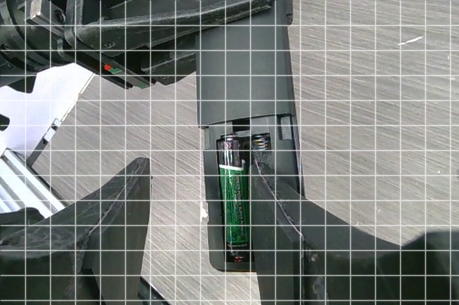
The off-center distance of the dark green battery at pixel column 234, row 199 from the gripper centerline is 1.3 cm right.
